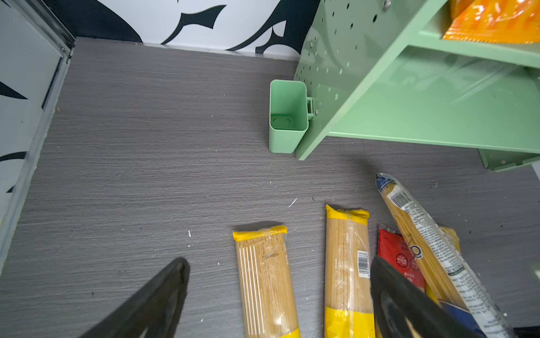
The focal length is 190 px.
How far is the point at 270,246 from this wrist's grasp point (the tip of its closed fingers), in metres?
0.228

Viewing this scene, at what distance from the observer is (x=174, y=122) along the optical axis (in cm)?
37.4

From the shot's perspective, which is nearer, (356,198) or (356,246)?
(356,246)

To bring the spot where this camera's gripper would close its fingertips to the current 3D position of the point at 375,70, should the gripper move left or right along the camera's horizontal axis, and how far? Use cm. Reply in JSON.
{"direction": "right", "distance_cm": 8.9}

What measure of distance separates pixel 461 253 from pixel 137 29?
0.831m

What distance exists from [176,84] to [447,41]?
0.435 meters

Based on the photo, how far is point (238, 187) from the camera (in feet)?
1.166

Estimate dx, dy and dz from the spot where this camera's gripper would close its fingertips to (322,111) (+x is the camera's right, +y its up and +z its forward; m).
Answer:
(0.066, 0.119, 0.177)

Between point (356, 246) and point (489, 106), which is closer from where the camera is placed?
point (356, 246)

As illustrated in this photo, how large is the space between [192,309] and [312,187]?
0.900 feet

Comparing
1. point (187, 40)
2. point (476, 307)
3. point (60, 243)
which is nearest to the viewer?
point (476, 307)

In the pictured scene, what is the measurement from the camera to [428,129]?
1.033 feet

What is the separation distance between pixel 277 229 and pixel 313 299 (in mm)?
125

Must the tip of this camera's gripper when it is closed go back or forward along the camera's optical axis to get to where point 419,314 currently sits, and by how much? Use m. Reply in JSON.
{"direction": "back", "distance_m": 0.035}

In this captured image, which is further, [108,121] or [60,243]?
[108,121]

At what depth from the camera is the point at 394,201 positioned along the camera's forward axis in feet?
1.031

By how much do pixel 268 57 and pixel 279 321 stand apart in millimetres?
498

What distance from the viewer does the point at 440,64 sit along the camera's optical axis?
376 millimetres

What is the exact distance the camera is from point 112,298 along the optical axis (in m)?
0.275

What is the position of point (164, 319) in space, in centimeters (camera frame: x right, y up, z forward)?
(-4.6, -6.0, 7.7)

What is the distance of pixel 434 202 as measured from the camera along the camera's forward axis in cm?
41.7

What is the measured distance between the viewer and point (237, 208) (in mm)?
343

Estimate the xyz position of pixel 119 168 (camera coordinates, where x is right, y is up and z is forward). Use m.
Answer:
(-0.277, -0.011, 0.330)

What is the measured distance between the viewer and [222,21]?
420 millimetres

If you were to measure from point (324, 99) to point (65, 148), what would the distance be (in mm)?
442

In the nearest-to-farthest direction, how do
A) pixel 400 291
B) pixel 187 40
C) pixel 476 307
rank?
1. pixel 400 291
2. pixel 476 307
3. pixel 187 40

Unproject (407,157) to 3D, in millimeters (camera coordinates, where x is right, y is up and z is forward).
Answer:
(305, 9, 443)
